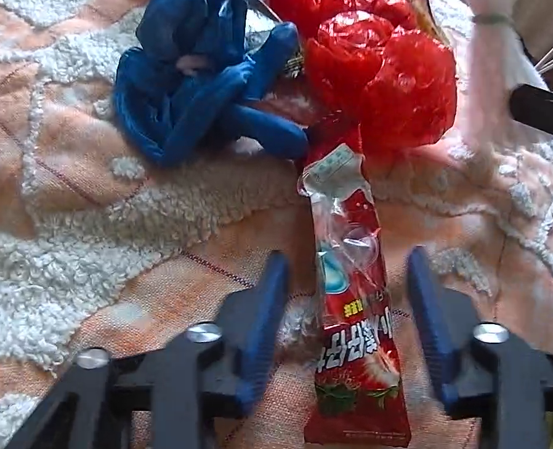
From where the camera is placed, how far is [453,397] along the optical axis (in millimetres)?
64

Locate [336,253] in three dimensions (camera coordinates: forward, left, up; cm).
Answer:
(11.2, -1.8, -0.9)

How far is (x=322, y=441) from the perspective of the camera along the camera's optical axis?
0.098 metres

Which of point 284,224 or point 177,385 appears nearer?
point 177,385

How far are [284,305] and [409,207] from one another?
6.9cm

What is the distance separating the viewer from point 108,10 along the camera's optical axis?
0.509 ft

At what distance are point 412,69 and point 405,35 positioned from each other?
18 millimetres

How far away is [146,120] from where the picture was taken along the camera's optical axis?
0.126 metres

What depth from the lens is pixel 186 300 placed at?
4.48 inches

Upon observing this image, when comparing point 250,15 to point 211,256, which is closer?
point 211,256

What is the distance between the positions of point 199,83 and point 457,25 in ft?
0.751

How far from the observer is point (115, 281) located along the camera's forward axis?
111mm

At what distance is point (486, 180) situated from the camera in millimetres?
166

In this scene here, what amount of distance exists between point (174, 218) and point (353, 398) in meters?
0.078

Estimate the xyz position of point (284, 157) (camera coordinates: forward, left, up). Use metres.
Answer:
(0.135, -0.003, 0.024)

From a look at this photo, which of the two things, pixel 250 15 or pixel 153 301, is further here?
pixel 250 15

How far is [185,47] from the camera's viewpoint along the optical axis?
0.124 meters

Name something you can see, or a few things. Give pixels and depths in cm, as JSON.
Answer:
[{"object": "crumpled red plastic bag", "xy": [380, 59], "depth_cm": 13.2}, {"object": "knotted blue bag", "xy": [196, 83], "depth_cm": 12.1}, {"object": "red strawberry wrapper", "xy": [356, 311], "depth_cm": 10.3}]
